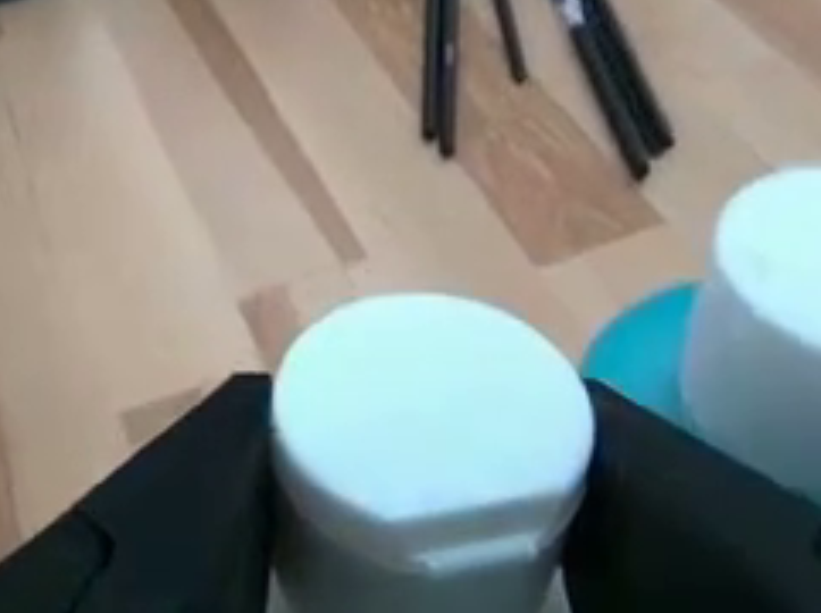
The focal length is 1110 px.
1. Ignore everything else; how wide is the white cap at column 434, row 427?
around 2.6 cm
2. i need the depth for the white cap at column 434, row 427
around 9.2 cm
